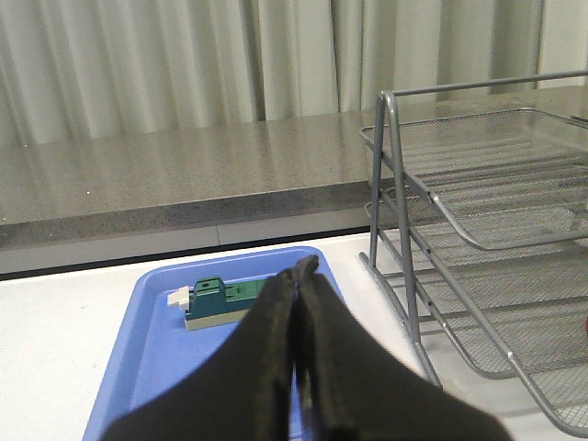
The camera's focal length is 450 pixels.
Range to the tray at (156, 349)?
Approx. 20.6 in.
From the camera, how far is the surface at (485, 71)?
Approx. 50.7 in.
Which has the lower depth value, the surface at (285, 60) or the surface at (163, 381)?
The surface at (163, 381).
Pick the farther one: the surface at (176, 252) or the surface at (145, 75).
The surface at (145, 75).
